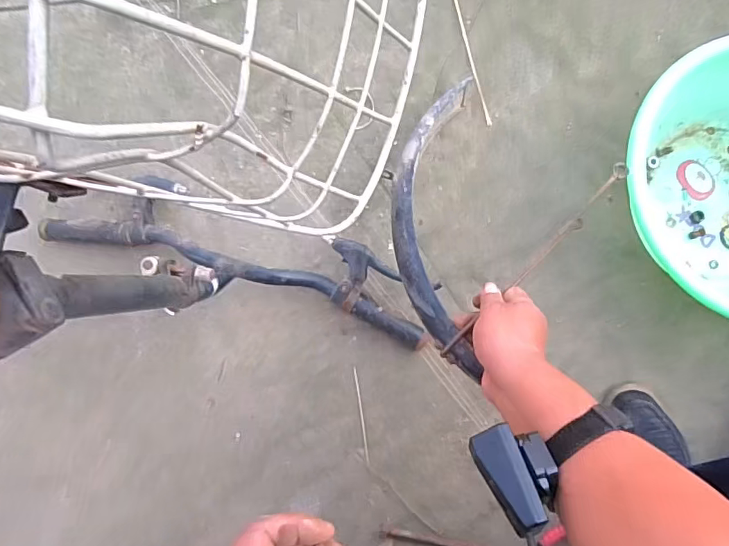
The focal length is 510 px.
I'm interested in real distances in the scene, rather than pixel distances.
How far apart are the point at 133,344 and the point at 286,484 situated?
0.272 meters

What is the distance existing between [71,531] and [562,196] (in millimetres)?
778

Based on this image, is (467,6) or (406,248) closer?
(406,248)

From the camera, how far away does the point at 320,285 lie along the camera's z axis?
66.5 cm

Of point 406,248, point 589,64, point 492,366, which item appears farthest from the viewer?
point 589,64

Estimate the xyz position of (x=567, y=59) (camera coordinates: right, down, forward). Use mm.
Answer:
(287, -301, 684)

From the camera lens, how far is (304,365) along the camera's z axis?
690mm

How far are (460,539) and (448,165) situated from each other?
50.0 cm

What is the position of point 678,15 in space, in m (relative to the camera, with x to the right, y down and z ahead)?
(0.454, -0.374, 0.682)

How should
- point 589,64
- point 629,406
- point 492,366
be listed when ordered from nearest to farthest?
point 492,366
point 629,406
point 589,64

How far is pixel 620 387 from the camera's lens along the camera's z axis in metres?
0.638

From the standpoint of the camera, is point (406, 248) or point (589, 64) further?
point (589, 64)

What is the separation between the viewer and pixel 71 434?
0.707 metres

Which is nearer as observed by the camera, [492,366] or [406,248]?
[492,366]

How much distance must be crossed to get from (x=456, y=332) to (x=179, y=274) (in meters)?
0.288

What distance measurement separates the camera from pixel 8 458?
70.6 cm

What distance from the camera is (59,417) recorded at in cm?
70.7

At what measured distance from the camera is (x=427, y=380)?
0.669 metres

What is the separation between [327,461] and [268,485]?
0.265 feet

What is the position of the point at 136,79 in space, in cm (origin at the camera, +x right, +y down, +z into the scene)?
(-30.3, -26.2, 73.5)

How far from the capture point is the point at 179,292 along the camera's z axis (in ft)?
1.697

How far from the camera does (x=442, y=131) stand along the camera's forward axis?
694mm
